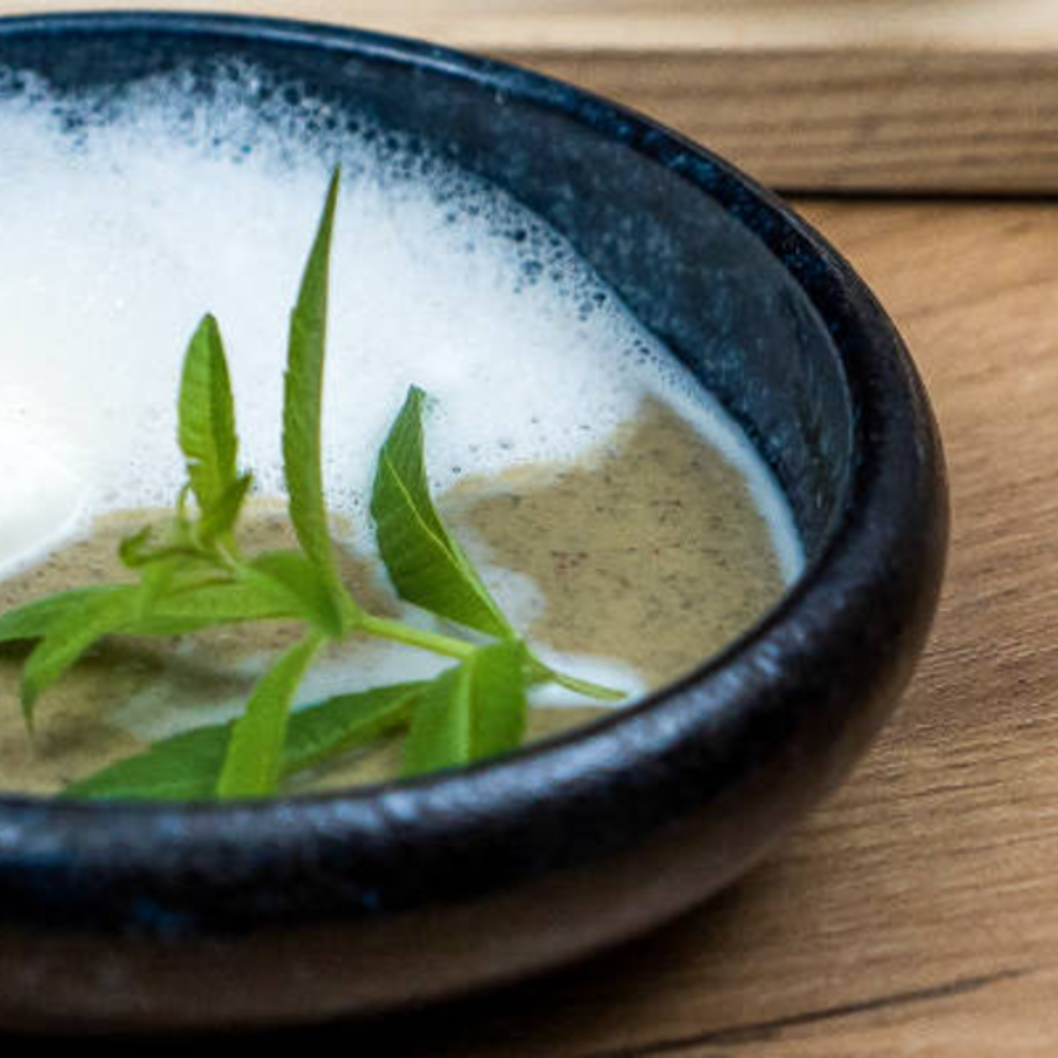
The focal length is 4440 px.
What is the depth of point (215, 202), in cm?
51.4
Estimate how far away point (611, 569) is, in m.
0.459
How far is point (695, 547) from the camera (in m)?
0.462
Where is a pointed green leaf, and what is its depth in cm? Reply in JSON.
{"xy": [309, 404], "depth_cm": 43.4}
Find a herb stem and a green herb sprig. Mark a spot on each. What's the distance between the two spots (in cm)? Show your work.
Herb stem: at (465, 647), depth ≈ 42.7 cm
Green herb sprig: at (290, 587), depth ≈ 43.1 cm
Difference across the image ≈ 1.8 cm
Depth difference = 43.1 - 42.7 = 0.4 cm
Total distance = √(difference across the image² + depth difference²) = √(1.8² + 0.4²) = 1.8 cm
